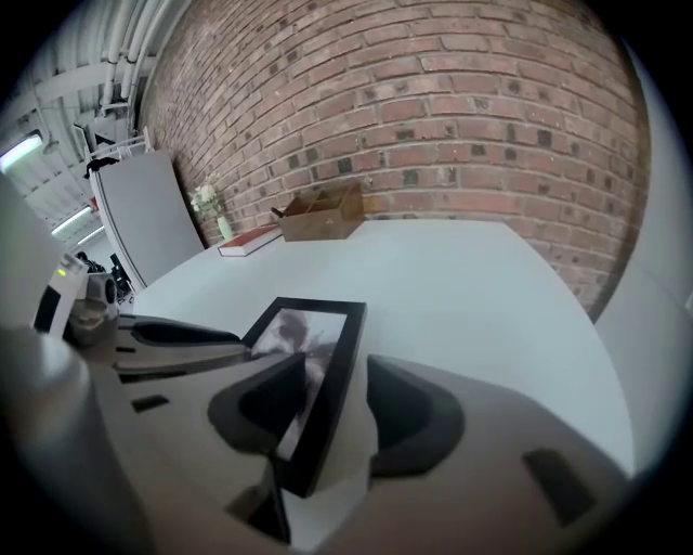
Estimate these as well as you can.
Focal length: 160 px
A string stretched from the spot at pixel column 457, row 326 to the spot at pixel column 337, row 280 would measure 6.2 in.
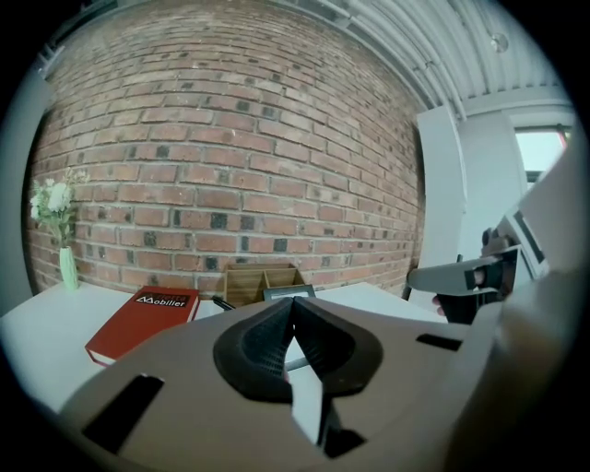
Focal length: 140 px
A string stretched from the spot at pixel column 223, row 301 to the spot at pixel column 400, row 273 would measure 38.6 in.
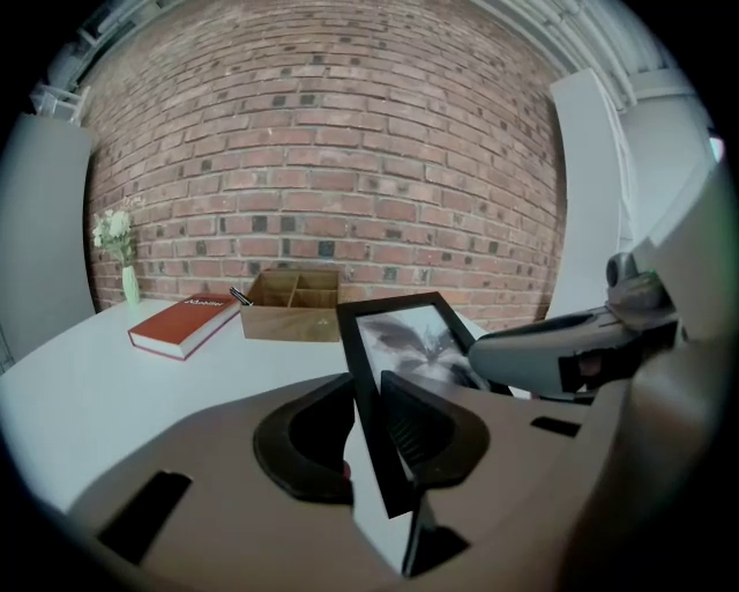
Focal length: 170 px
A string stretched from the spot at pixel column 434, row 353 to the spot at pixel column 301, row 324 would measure 9.8 in.
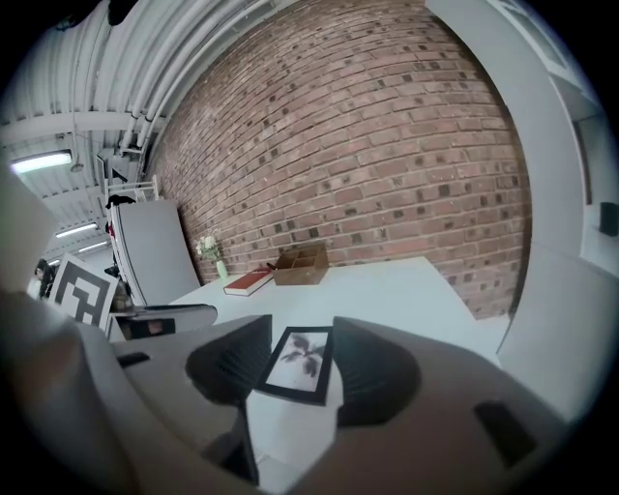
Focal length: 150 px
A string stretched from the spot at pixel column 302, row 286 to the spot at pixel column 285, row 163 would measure 20.6 in.
